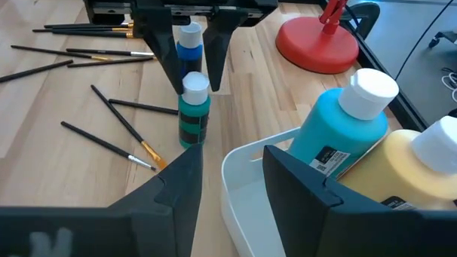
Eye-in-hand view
Of the tall teal bottle near 345,125 and the small blue bottle near 189,44, how many sit further left in the photo than the small blue bottle near 189,44: one or none? none
The tall teal bottle near 345,125 sits toward which compass direction, east or west, if this photo was taken with the camera level and looking north? east
If this photo were rotated a full 360 degrees, would the tall yellow bottle near 404,175 end up to the left or right of the small blue bottle near 189,44? right
Scanning the photo from top to bottom, do you reach the tall yellow bottle near 404,175 after the tall teal bottle near 345,125? yes
A gripper starting at the camera moves straight at a fixed speed. Which of the tall teal bottle near 345,125 or the small blue bottle near 189,44 takes more time to reach? the small blue bottle
